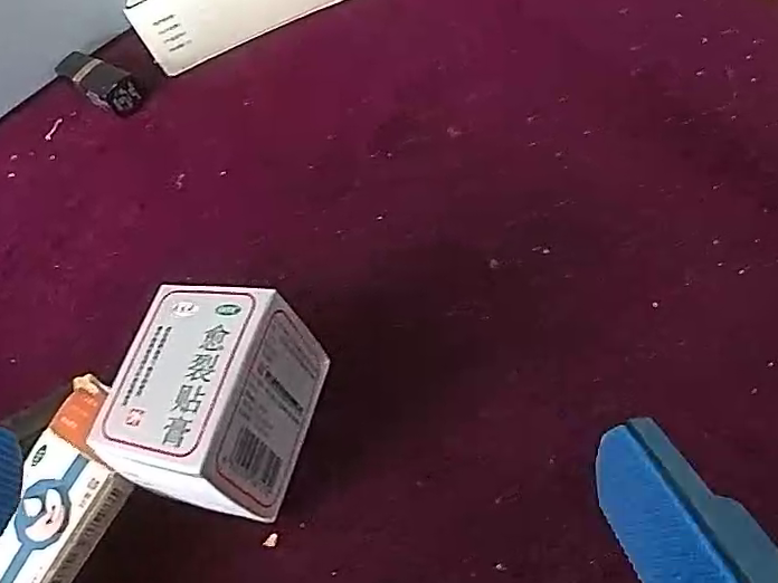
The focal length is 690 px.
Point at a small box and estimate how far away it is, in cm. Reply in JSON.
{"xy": [206, 412], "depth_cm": 13.6}
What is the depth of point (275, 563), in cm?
14.4
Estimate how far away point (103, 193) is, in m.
0.272
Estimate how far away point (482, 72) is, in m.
0.224
